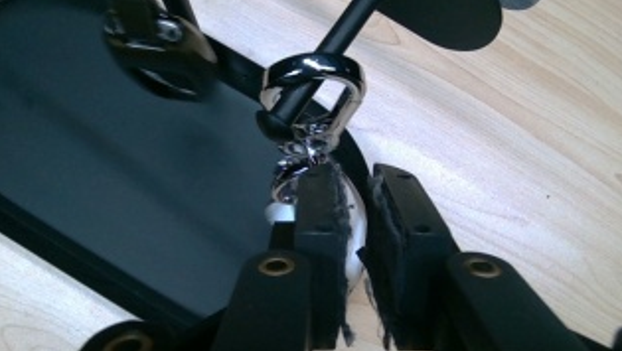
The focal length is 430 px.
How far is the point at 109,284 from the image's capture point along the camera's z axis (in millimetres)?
257

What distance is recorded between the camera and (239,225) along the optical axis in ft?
0.877

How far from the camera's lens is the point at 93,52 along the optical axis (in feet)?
0.916

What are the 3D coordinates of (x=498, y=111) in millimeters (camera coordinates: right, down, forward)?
(127, -43, 289)

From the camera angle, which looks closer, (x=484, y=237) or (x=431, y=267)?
(x=431, y=267)

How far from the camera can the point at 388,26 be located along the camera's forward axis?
29.6cm

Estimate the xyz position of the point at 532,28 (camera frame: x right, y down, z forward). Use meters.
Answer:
(0.156, -0.104, 0.300)

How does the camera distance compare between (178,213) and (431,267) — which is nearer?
(431,267)

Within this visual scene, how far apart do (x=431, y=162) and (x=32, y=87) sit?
25.9 cm

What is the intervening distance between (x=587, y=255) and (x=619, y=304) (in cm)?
3.7

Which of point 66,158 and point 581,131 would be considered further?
point 581,131

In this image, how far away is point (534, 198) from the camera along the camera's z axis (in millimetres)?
280

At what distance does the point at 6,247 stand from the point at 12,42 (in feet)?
0.427

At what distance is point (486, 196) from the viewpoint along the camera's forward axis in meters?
0.279

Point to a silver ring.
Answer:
(316,87)

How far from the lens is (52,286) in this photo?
0.257 m

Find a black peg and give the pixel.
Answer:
(350, 16)

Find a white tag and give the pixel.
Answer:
[356,239]

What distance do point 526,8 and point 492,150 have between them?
0.359 ft

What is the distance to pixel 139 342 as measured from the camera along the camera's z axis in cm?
5.8
